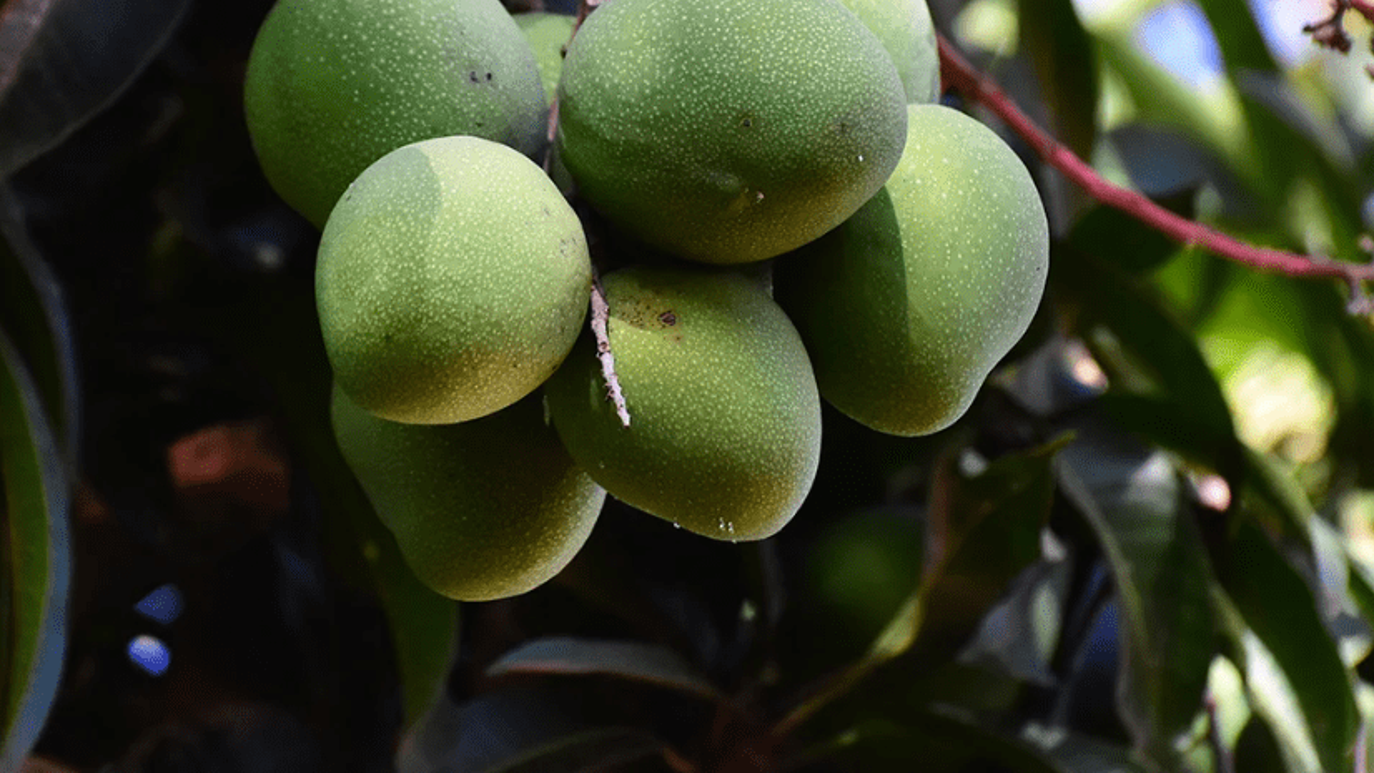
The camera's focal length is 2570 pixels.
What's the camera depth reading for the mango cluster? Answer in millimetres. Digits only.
628
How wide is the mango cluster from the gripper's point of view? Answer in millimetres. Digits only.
178
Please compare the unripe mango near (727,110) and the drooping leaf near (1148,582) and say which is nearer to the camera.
unripe mango
